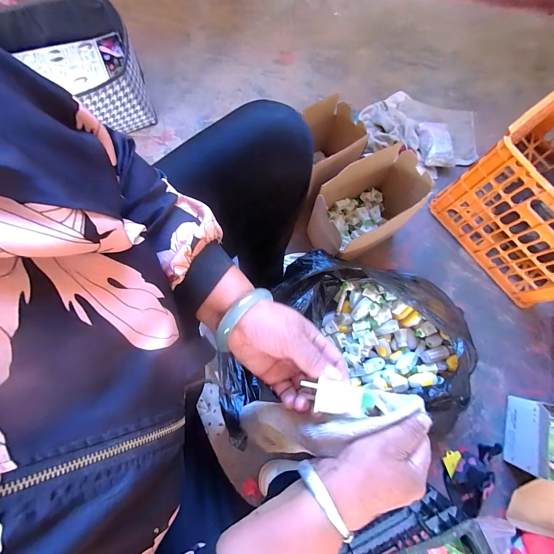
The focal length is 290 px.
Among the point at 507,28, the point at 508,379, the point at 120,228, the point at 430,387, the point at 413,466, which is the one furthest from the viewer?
the point at 507,28

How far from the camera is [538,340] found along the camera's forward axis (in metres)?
0.790

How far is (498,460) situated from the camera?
70.9 centimetres

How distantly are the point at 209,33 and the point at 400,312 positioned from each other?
1087 mm

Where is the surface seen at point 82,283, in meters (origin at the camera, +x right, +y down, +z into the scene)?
(-0.118, 0.004, 0.177)

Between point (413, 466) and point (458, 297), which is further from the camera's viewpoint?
point (458, 297)

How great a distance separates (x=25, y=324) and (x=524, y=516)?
1004 millimetres

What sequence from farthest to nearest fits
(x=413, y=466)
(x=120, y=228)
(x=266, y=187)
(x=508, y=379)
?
(x=508, y=379) → (x=266, y=187) → (x=413, y=466) → (x=120, y=228)

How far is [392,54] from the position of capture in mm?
1014

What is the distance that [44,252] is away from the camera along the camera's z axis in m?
0.143

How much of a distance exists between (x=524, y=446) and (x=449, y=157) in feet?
2.490

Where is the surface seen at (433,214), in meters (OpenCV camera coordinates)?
(0.452, -0.179, 0.845)

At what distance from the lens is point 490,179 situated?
0.651 metres

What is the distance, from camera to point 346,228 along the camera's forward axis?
78.2cm

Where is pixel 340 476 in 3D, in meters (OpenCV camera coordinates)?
(0.052, 0.165, 0.241)

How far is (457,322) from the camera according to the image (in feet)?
2.264

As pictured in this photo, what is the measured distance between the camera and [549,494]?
2.188 feet

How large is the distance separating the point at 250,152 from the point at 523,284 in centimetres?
79.4

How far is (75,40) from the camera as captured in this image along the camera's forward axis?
89.5 cm

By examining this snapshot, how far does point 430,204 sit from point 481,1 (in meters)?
0.824

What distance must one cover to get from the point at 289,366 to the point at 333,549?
14.2 centimetres

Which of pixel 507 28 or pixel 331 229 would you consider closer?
pixel 331 229
